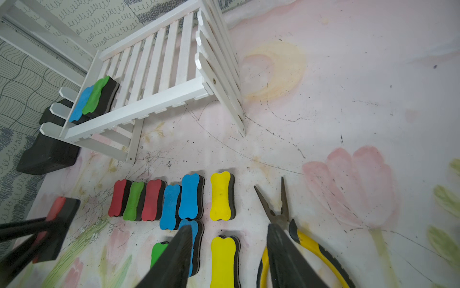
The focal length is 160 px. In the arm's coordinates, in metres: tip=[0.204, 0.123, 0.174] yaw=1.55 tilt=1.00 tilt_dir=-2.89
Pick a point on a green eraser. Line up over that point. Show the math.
Green eraser: pixel (155, 250)
Going straight down, the gripper lands at: (271, 232)
Error right in the image ≈ -0.188 m
Error up in the image ≈ -0.028 m
Image right, in the arm's axes = (cos(yaw), sin(yaw)) = (cos(1.55), sin(1.55)) = (0.021, 1.000)
Image up, in the arm's axes = (-sin(yaw), cos(yaw)) = (-1.000, 0.021)
Move = error right × image right + error up × image up = -0.188 × (0.021, 1.000) + (-0.028) × (-1.000, 0.021) = (0.024, -0.189) m
Goal = tip + move = (0.204, 0.123) + (0.024, -0.189) = (0.228, -0.066) m
Distance to move = √(0.024² + (-0.189)²) = 0.191 m
Lined up already (within 0.02 m)? 0.191 ≥ 0.02, so no
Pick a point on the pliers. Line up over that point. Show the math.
Pliers: pixel (299, 237)
Going straight down, the gripper lands at: (271, 232)
Error right in the image ≈ 0.037 m
Error up in the image ≈ -0.005 m
Image right, in the arm's axes = (cos(yaw), sin(yaw)) = (cos(1.55), sin(1.55)) = (0.021, 1.000)
Image up, in the arm's axes = (-sin(yaw), cos(yaw)) = (-1.000, 0.021)
Move = error right × image right + error up × image up = 0.037 × (0.021, 1.000) + (-0.005) × (-1.000, 0.021) = (0.006, 0.037) m
Goal = tip + move = (0.204, 0.123) + (0.006, 0.037) = (0.210, 0.160) m
Distance to move = √(0.006² + 0.037²) = 0.037 m
Lined up already (within 0.02 m)? 0.037 ≥ 0.02, so no
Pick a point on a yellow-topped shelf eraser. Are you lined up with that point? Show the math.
Yellow-topped shelf eraser: pixel (222, 181)
Going straight down, the gripper lands at: (271, 232)
Error right in the image ≈ -0.068 m
Error up in the image ≈ 0.068 m
Image right, in the arm's axes = (cos(yaw), sin(yaw)) = (cos(1.55), sin(1.55)) = (0.021, 1.000)
Image up, in the arm's axes = (-sin(yaw), cos(yaw)) = (-1.000, 0.021)
Move = error right × image right + error up × image up = -0.068 × (0.021, 1.000) + 0.068 × (-1.000, 0.021) = (-0.069, -0.067) m
Goal = tip + move = (0.204, 0.123) + (-0.069, -0.067) = (0.135, 0.056) m
Distance to move = √((-0.069)² + (-0.067)²) = 0.096 m
Lined up (within 0.02 m)? 0.096 ≥ 0.02, so no
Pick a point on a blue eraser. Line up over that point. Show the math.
Blue eraser: pixel (170, 220)
Going straight down, the gripper lands at: (271, 232)
Error right in the image ≈ -0.168 m
Error up in the image ≈ 0.014 m
Image right, in the arm's axes = (cos(yaw), sin(yaw)) = (cos(1.55), sin(1.55)) = (0.021, 1.000)
Image up, in the arm's axes = (-sin(yaw), cos(yaw)) = (-1.000, 0.021)
Move = error right × image right + error up × image up = -0.168 × (0.021, 1.000) + 0.014 × (-1.000, 0.021) = (-0.018, -0.168) m
Goal = tip + move = (0.204, 0.123) + (-0.018, -0.168) = (0.186, -0.045) m
Distance to move = √((-0.018)² + (-0.168)²) = 0.169 m
Lined up already (within 0.02 m)? 0.169 ≥ 0.02, so no
